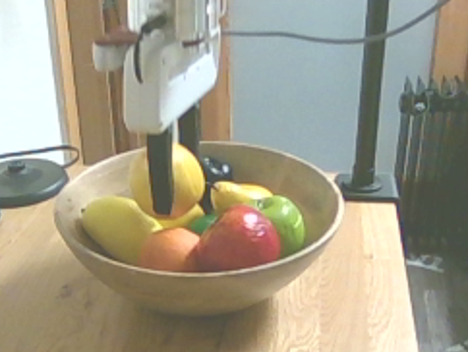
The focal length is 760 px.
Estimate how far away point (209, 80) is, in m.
0.82
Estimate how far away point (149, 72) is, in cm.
67.2
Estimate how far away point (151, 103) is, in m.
0.68
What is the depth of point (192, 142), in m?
0.82
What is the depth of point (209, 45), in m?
0.81
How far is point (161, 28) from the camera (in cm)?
69.7
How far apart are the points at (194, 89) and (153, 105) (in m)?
0.11
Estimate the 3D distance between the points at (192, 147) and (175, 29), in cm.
15.7
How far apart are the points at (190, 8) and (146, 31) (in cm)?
5.9
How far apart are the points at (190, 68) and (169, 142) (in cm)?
7.8
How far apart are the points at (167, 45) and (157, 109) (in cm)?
5.9
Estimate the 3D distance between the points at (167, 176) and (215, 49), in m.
0.16
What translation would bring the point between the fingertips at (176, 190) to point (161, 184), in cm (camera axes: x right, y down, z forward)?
-1.8, -0.3, -4.7
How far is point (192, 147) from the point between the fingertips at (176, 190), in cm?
5.1
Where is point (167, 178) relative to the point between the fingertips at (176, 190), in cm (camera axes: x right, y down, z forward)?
-1.2, -0.8, -5.3
